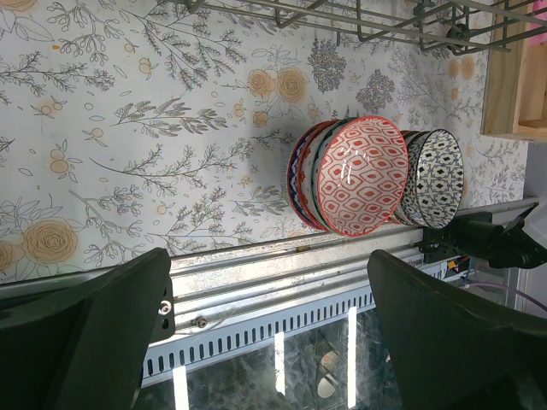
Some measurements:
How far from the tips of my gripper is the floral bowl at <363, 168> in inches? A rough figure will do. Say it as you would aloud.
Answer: ten inches
